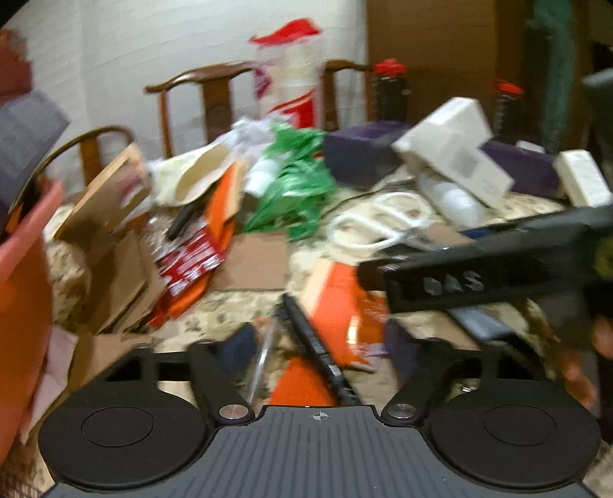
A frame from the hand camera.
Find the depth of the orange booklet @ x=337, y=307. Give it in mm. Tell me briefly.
164 mm, roughly.
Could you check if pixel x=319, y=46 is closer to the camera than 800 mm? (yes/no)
yes
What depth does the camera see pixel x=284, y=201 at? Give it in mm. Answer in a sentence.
The depth is 231 mm.
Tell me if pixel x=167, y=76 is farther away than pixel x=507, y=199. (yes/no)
yes
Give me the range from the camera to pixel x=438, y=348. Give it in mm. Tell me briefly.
90 mm, roughly.
